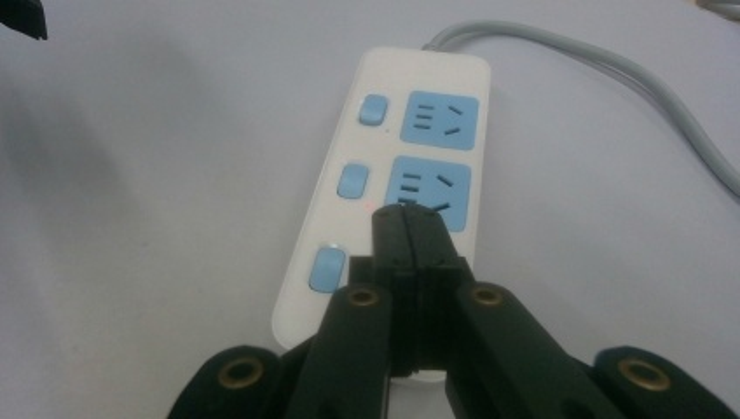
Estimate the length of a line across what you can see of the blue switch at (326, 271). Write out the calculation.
Physical size: about 1.8 cm
Edges: (320, 293), (333, 247)
Size in pixels = sqrt((333 - 320)^2 + (293 - 247)^2) = 48 px
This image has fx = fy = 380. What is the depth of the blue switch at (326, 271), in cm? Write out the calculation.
Distance from the camera = focal length * physical size / size in pixels = 380 * 1.8 / 48 = 14.2 cm
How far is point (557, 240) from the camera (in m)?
0.18
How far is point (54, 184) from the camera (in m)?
0.21
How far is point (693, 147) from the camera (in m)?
0.20
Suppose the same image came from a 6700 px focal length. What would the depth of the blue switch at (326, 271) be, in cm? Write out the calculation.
Distance from the camera = focal length * physical size / size in pixels = 6700 * 1.8 / 48 = 251.2 cm
